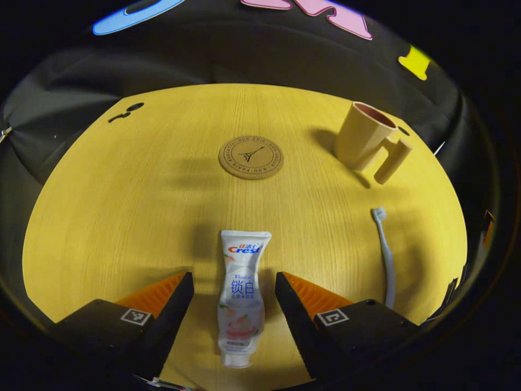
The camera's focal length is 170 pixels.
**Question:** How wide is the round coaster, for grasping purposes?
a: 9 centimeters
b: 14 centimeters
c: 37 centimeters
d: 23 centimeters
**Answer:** a

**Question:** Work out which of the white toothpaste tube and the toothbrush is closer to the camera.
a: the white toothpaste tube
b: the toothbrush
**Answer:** a

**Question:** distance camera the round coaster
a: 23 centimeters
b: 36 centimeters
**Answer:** a

